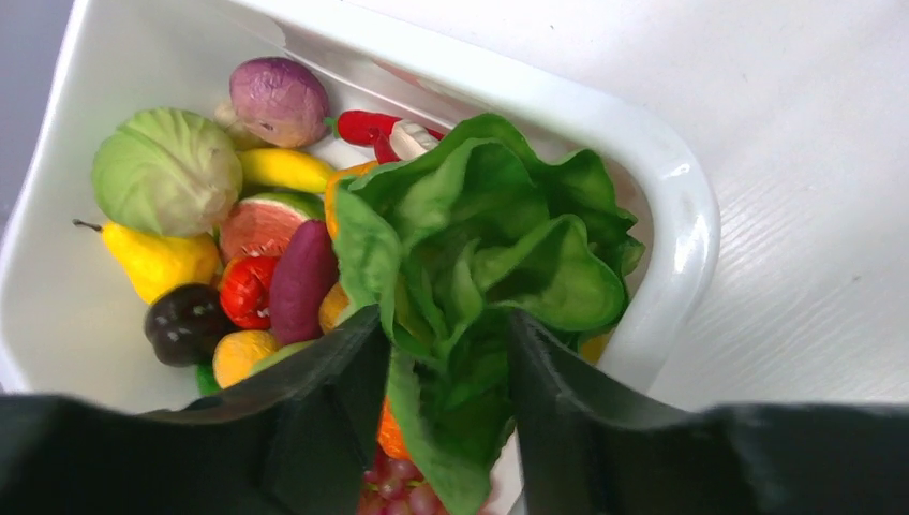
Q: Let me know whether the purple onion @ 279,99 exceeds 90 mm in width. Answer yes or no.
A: No.
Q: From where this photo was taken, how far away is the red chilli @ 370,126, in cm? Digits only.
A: 32.8
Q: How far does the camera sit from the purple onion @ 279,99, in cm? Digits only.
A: 33.3
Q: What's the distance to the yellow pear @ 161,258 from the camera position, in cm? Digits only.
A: 37.0
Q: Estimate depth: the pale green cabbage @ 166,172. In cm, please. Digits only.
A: 31.1
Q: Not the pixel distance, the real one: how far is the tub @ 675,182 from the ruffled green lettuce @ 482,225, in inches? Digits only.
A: 2.2
